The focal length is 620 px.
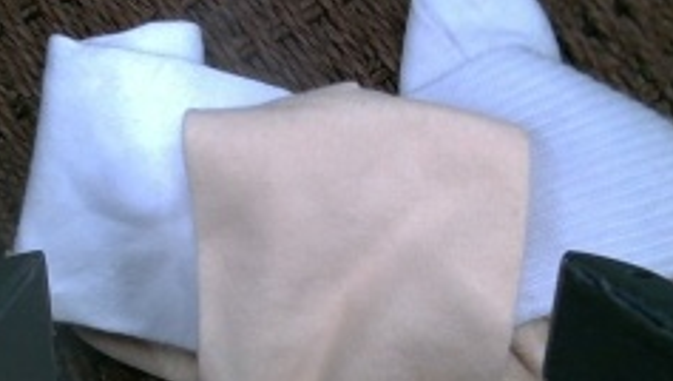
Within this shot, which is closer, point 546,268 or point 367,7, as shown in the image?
point 546,268

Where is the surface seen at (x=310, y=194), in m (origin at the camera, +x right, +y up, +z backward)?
(-0.006, -0.001, -0.142)

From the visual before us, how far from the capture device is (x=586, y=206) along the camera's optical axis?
15.8cm

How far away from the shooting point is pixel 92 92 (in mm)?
167

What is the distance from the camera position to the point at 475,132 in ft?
0.500

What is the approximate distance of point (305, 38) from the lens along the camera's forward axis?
194 mm

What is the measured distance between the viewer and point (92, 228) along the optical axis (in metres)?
0.157

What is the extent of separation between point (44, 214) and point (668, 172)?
0.155m

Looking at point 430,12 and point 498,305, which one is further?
point 430,12

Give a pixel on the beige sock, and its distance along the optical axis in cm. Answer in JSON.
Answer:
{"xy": [353, 331], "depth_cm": 13.6}

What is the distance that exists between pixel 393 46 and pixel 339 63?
0.68 inches

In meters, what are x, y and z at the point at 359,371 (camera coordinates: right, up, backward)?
(0.005, -0.039, -0.134)

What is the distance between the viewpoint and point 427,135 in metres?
0.151

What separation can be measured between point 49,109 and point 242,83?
0.055 m

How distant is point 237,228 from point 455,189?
0.167ft

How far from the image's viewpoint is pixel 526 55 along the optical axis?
0.172 meters

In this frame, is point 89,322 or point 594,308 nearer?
point 594,308

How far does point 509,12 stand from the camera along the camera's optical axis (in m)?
0.188
